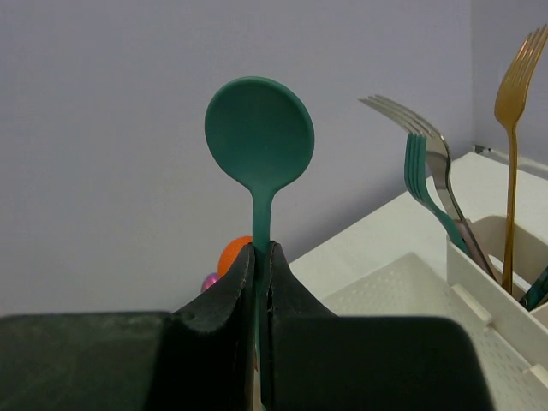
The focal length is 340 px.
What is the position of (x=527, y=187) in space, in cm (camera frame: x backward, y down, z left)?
(-42.1, -2.6, -31.6)

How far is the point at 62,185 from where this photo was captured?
33.5 centimetres

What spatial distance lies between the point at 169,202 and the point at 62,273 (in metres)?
0.14

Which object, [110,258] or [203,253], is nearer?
[110,258]

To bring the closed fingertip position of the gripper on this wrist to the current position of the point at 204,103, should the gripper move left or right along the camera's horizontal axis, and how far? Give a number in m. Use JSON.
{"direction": "left", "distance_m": 0.069}

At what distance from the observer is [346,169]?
1.500 feet

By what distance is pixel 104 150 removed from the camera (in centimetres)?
33.5

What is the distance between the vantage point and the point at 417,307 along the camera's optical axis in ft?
1.01

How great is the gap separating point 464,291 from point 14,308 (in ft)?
1.47

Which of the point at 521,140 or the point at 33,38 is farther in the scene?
the point at 521,140

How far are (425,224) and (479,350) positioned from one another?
0.689 ft

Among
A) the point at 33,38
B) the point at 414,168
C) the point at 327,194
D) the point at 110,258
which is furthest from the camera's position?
the point at 327,194

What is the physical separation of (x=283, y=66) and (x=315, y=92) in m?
0.05

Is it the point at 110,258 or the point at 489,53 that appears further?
the point at 489,53

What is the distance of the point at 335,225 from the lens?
495 mm

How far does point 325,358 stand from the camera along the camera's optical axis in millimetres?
31

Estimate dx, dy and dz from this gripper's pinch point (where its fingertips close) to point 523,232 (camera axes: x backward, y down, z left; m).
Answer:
(-0.059, -0.004, -0.160)

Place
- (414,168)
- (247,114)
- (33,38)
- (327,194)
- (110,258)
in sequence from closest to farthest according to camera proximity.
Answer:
1. (247,114)
2. (414,168)
3. (33,38)
4. (110,258)
5. (327,194)

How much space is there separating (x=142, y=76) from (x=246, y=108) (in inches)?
9.59

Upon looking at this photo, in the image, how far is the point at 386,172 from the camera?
1.598 feet

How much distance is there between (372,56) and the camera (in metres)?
0.40

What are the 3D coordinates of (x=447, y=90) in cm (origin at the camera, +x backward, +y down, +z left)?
(-46.2, -16.2, -23.6)

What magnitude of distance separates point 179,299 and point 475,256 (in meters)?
0.36

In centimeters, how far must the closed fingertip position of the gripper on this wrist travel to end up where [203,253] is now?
30.0

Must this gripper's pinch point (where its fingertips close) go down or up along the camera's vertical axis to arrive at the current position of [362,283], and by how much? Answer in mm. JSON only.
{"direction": "down", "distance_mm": 42}

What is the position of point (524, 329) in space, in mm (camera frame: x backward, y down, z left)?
(-178, 65, -133)

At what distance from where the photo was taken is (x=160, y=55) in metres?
0.32
